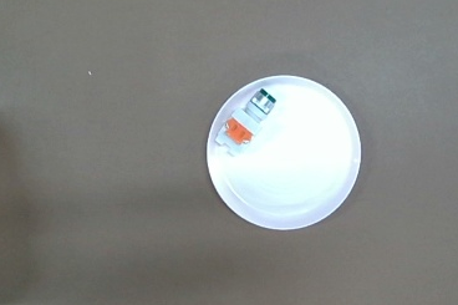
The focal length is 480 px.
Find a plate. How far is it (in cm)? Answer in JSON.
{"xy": [295, 172], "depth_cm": 59.6}
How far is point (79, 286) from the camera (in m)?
0.63
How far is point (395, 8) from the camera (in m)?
0.56
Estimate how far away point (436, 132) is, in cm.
58.4
